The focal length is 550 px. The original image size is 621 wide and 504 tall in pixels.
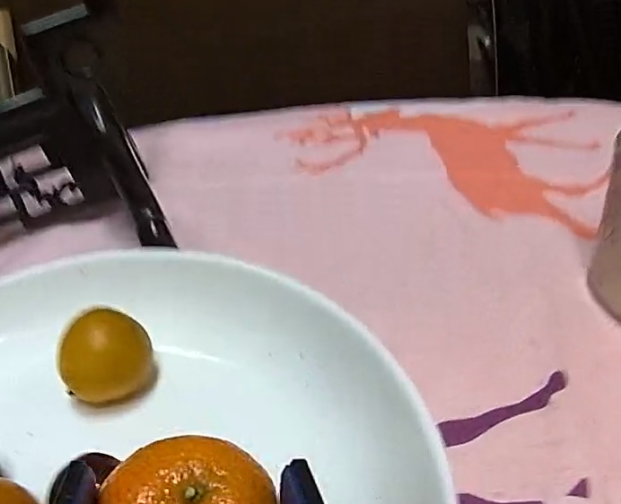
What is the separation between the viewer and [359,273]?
266 mm

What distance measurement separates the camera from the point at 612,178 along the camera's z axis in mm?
221

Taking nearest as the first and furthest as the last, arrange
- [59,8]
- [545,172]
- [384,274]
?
[384,274], [545,172], [59,8]

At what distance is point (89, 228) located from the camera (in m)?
0.321

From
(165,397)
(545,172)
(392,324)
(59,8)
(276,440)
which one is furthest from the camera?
(59,8)

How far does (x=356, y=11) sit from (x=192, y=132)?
0.600m

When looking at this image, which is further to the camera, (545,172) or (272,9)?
(272,9)

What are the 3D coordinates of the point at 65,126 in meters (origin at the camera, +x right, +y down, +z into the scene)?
(-0.140, -0.078, 0.298)

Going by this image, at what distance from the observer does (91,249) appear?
0.305 m

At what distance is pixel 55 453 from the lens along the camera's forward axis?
0.184 m

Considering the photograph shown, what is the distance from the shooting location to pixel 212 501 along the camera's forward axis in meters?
0.105

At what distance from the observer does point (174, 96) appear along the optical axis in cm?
98.8

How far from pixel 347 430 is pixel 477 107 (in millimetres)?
331

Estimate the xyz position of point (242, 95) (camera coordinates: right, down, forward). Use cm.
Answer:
(-11.4, -28.9, 98.4)

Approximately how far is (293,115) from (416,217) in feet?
0.551

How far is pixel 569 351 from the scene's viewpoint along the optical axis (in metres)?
0.217

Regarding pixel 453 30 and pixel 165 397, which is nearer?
pixel 165 397

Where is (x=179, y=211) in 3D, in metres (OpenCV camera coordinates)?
(-0.079, -0.026, 0.329)

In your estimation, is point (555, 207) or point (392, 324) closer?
point (392, 324)

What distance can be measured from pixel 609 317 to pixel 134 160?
255 millimetres

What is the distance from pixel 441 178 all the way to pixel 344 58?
66.9cm

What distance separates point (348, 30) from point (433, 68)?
162mm

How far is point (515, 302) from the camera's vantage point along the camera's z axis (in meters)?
0.243
